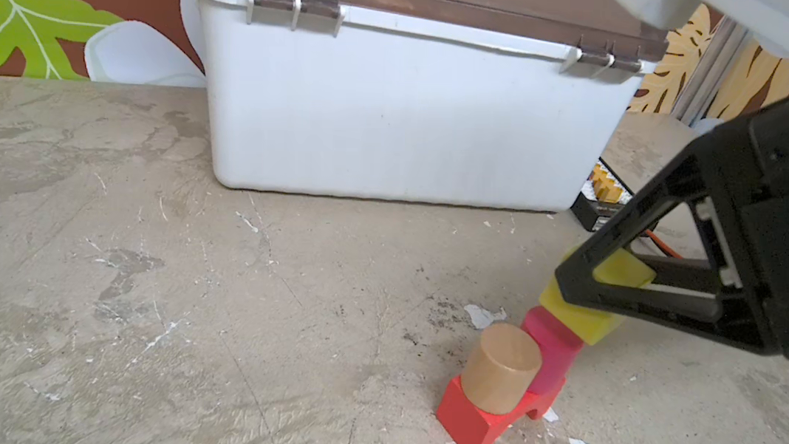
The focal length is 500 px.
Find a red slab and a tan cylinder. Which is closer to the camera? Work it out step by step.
Red slab: pixel (470, 428), depth ≈ 24.4 cm
Tan cylinder: pixel (501, 366), depth ≈ 21.9 cm
Comparison: 21.9 < 24.4
Closer: tan cylinder
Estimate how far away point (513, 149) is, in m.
0.388
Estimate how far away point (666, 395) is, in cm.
31.6
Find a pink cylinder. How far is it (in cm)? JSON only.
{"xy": [555, 351], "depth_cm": 23.4}
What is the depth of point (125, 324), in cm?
26.6
